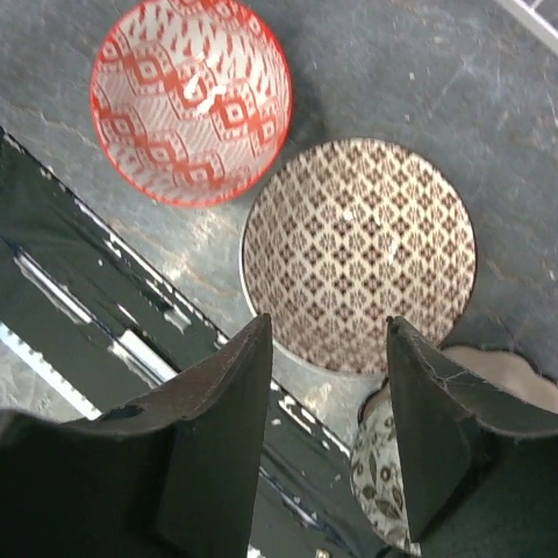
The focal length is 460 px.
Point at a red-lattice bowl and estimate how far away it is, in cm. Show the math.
Position in the image: (193, 99)
Endpoints: (91, 102), (292, 102)
Span in the image = 292 - 91 = 201 px
Physical span ≈ 11.7 cm
Distance = focal length * physical span / span in the image = 460 * 11.7 / 201 = 26.8 cm
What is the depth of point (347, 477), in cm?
33.4
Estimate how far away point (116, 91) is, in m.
0.27
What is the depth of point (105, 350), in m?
0.34
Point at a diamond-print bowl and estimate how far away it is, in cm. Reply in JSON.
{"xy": [359, 235], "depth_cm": 26.6}
